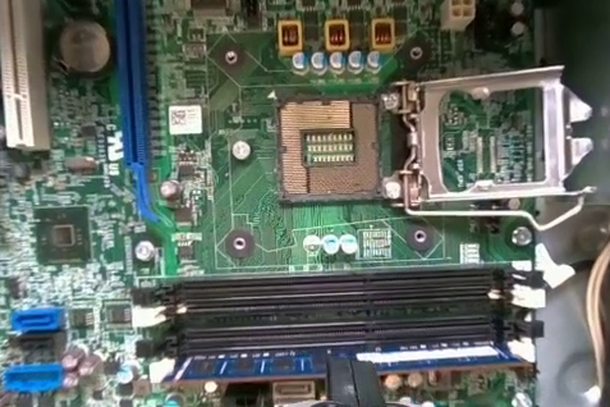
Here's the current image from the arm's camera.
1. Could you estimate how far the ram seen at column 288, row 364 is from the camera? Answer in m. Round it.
Around 0.20 meters
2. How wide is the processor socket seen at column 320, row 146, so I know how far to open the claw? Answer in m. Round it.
Around 0.04 meters
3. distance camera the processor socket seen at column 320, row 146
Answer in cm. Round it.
Around 21 centimeters
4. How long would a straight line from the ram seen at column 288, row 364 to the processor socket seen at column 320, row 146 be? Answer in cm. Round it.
Around 9 centimeters
